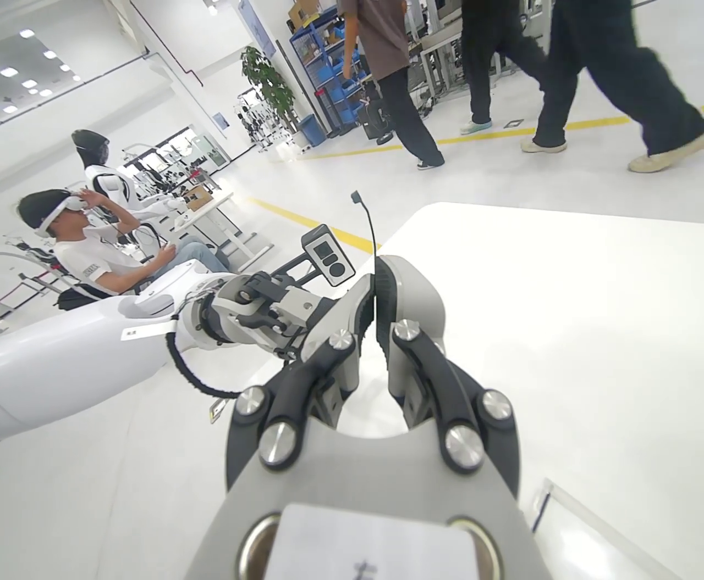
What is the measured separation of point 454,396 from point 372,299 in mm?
55

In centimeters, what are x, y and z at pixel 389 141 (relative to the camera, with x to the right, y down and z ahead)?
(22.5, -177.8, 335.1)

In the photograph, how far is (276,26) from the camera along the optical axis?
155.06 inches

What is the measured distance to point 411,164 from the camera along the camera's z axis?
2.52 meters

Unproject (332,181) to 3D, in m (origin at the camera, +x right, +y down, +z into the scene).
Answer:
(-0.550, -1.210, 3.295)

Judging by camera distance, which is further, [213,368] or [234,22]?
[234,22]

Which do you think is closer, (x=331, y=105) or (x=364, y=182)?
(x=364, y=182)

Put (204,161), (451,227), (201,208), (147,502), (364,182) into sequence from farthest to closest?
(204,161) → (364,182) → (201,208) → (147,502) → (451,227)

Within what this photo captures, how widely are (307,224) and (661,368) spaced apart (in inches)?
105.30

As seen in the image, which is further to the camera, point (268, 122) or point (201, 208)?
point (268, 122)

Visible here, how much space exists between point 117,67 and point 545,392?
24.202ft

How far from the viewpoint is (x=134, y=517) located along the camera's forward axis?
114.5cm

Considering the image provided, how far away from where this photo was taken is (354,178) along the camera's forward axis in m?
2.98

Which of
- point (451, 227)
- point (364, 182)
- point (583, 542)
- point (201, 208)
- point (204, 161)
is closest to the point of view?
point (583, 542)

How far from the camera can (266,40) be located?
4159 millimetres

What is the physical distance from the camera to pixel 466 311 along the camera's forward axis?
0.34 m

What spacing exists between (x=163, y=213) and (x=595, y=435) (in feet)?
9.54

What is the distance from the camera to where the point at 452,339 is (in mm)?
319

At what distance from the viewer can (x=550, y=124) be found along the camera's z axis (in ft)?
4.93

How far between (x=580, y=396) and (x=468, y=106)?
349.5cm

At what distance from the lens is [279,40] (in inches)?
158.27

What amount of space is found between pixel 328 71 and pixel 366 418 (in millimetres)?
5398

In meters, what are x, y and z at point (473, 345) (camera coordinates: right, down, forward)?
(0.124, 0.092, 0.301)
